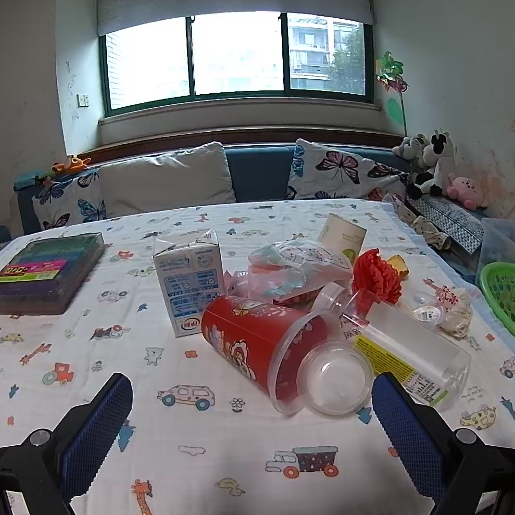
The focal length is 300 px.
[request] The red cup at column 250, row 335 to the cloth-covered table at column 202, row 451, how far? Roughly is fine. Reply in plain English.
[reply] Close to 0.10 m.
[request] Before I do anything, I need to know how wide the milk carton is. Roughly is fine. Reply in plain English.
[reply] Around 0.06 m, I'd say.
